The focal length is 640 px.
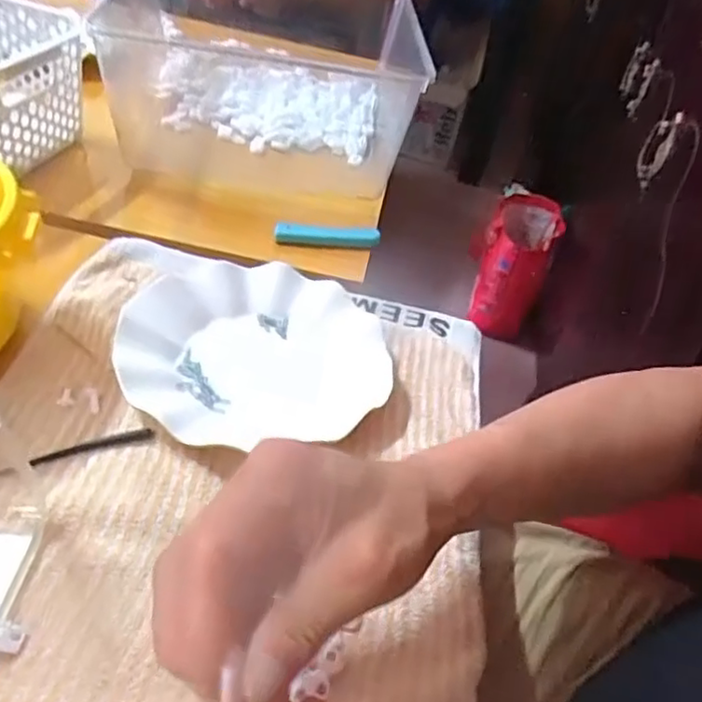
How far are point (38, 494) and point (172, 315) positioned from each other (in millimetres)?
154

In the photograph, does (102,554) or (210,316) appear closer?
(102,554)

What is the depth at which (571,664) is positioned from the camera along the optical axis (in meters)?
0.397

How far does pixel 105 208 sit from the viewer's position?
0.610 m

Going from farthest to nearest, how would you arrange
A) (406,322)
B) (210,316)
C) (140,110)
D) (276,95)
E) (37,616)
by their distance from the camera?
(276,95), (140,110), (406,322), (210,316), (37,616)

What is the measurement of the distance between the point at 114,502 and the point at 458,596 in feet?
0.654

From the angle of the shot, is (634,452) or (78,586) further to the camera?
(634,452)

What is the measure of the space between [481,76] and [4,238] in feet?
5.238

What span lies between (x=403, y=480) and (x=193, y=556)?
0.084 m

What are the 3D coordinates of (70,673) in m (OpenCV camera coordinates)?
(-0.130, 0.149, 0.295)

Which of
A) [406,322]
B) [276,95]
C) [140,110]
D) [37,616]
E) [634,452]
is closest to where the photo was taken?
[37,616]

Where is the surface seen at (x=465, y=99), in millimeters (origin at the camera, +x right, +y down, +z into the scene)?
(317, -695, 1771)

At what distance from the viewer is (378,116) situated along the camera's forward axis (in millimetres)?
760

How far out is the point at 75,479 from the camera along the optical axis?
36.7cm

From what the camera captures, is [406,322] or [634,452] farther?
[406,322]

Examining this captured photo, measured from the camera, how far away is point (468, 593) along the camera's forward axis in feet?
1.157

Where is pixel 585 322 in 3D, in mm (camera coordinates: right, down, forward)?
(467, -57, 1272)

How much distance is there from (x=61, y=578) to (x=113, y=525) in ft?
0.121

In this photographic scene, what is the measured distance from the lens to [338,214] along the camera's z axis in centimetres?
66.1

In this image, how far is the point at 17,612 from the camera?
0.312m

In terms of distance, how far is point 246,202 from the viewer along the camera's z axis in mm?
641

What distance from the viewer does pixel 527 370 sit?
4.118ft

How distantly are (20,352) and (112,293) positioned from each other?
0.080 meters
